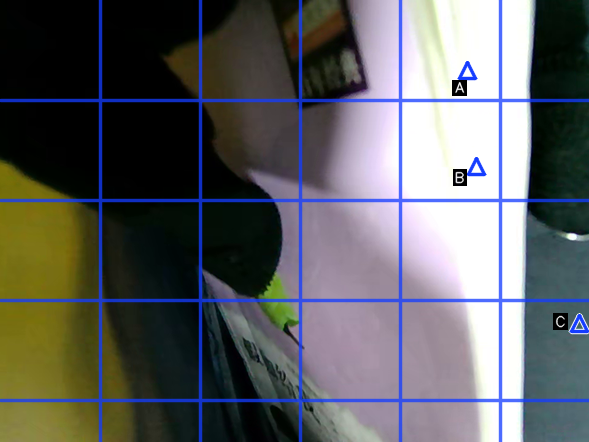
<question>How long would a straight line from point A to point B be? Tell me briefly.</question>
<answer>About 0.6 in apart.</answer>
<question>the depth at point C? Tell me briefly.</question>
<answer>4.4 in, roughly.</answer>
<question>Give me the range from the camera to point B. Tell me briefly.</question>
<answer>2.3 in, roughly.</answer>
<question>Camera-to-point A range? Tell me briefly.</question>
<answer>Around 2.1 in.</answer>
